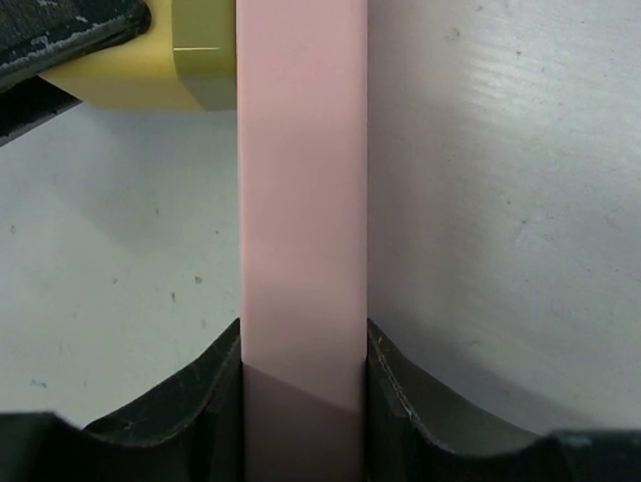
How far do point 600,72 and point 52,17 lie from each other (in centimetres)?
11.6

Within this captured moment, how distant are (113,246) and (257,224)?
13.1 cm

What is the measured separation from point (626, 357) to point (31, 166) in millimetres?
257

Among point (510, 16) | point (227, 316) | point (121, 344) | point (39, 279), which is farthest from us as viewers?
point (39, 279)

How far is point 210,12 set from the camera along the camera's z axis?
0.350ft

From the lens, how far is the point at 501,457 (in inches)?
1.67

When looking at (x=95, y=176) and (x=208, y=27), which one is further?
(x=95, y=176)

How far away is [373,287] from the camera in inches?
5.88

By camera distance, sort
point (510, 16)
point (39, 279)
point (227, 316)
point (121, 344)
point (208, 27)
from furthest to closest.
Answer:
point (39, 279), point (121, 344), point (227, 316), point (510, 16), point (208, 27)

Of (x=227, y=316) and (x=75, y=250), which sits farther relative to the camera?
(x=75, y=250)

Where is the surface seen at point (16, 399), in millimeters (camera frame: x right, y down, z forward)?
(-165, 86, 267)

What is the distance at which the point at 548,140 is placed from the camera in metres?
0.123

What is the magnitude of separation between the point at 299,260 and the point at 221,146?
86 millimetres

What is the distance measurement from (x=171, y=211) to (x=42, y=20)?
101 millimetres

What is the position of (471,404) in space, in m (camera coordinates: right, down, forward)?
(0.025, 0.027, 0.084)

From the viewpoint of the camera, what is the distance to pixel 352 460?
10.9cm

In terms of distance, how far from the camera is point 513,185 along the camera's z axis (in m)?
0.128

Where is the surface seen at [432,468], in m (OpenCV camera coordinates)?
(0.013, 0.027, 0.059)

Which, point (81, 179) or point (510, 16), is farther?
point (81, 179)

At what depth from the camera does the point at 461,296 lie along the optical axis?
13.5 cm

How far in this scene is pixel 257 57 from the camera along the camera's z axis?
4.16 inches

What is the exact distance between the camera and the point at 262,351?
0.353 ft
